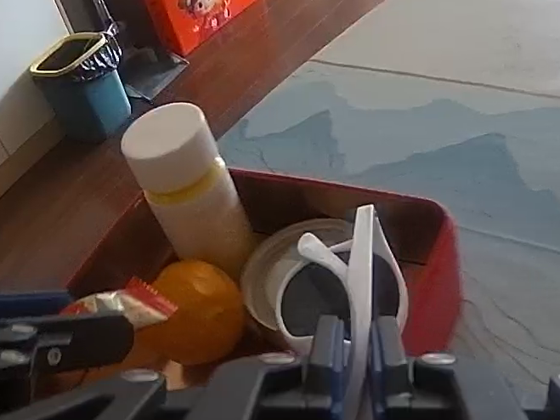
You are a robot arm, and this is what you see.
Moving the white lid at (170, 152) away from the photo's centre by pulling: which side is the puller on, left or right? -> left
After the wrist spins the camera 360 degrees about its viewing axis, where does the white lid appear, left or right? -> left
